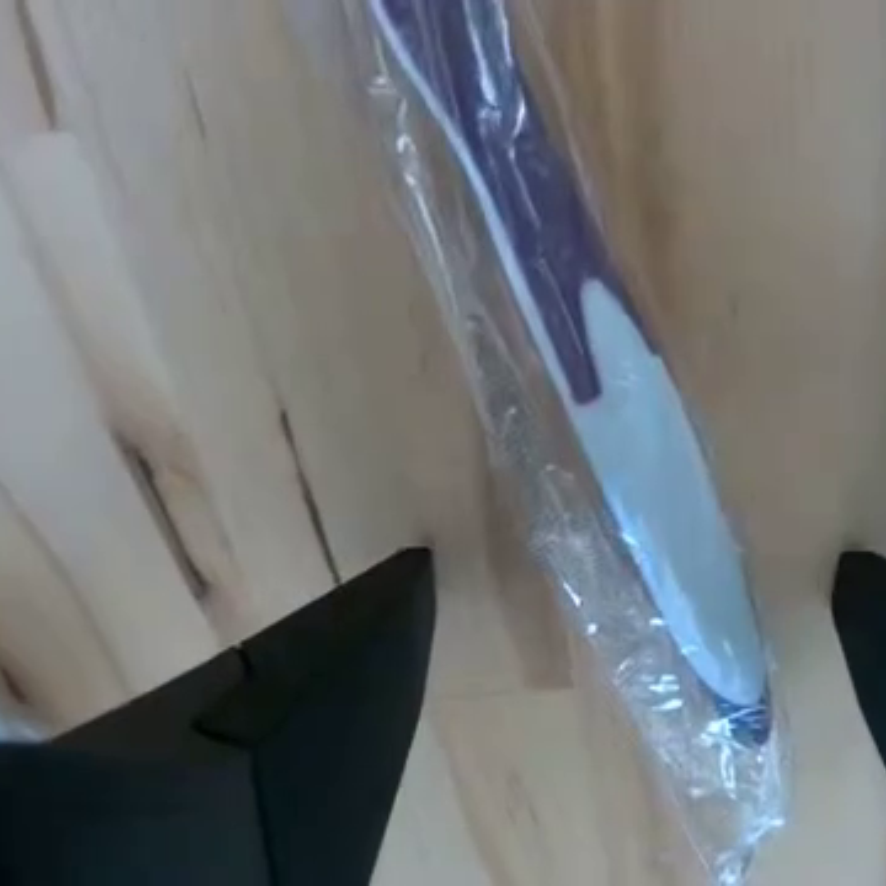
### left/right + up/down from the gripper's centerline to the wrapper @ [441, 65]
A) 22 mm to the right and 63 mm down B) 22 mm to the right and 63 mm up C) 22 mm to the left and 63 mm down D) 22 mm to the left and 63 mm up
D) 22 mm to the left and 63 mm up

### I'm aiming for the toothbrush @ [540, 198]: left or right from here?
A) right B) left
B) left

